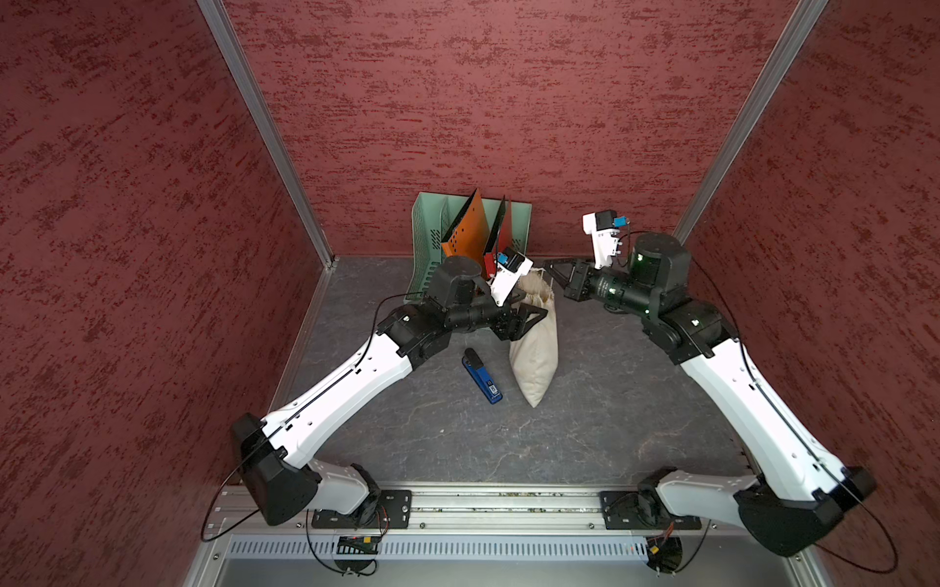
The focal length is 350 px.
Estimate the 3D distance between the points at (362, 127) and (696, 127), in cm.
86.4
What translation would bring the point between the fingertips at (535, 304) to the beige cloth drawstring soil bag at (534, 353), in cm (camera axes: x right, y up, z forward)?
1.9, -11.7, 14.0
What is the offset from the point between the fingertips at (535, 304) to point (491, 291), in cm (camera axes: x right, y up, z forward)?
-8.3, 2.4, -5.2
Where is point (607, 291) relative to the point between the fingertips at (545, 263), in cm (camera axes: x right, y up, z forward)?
7.9, -5.1, -9.6
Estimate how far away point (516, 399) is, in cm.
91.7
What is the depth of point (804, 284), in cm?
74.3
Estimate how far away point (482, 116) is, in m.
0.89
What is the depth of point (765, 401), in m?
0.42
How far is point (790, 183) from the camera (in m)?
0.78
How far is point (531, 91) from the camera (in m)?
0.84
